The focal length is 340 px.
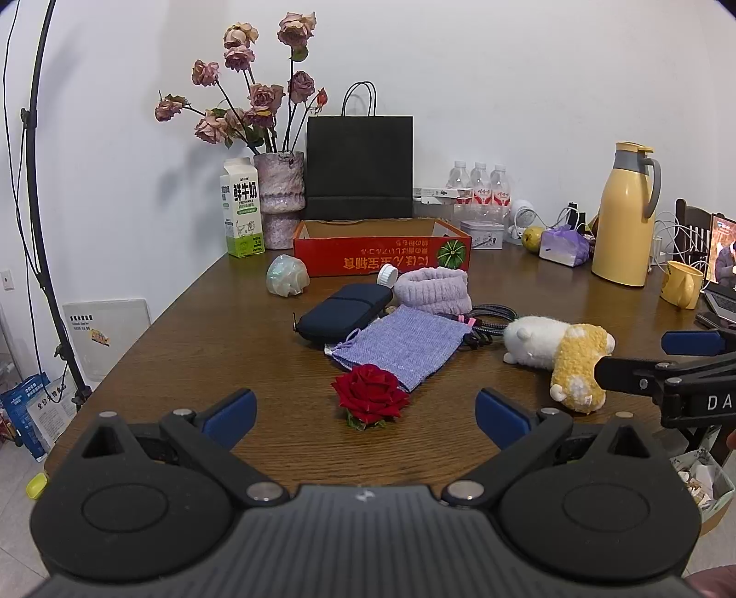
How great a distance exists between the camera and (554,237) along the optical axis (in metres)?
0.719

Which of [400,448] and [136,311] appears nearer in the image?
[400,448]

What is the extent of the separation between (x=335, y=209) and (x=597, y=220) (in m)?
0.816

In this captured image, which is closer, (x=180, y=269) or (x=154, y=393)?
(x=154, y=393)

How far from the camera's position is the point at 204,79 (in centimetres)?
57.7

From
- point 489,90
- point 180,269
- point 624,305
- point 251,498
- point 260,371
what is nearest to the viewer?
point 251,498

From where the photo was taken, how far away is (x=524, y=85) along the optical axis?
79.2 cm

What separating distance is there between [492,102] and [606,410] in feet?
2.933

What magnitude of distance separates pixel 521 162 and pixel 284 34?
2.439ft

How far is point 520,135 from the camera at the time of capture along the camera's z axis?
85.5cm

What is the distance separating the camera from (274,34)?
0.695m

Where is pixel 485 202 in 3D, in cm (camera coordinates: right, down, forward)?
(32.9, -28.8, 87.6)

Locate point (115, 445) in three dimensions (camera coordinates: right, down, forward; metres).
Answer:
(-0.069, 0.038, 0.070)

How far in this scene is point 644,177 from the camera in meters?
0.508

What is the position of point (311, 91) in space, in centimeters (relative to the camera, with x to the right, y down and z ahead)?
(-11.8, -46.2, 62.9)

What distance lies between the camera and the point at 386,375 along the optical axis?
27.9cm

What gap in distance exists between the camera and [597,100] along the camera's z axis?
0.803 m

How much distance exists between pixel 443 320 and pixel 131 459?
0.368 metres

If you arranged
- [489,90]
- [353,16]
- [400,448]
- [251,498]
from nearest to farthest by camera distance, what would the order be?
[251,498] → [400,448] → [353,16] → [489,90]

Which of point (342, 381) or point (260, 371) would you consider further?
point (260, 371)

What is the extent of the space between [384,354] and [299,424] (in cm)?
11.1

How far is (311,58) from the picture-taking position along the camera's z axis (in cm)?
73.7

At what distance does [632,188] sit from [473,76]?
54.4 centimetres
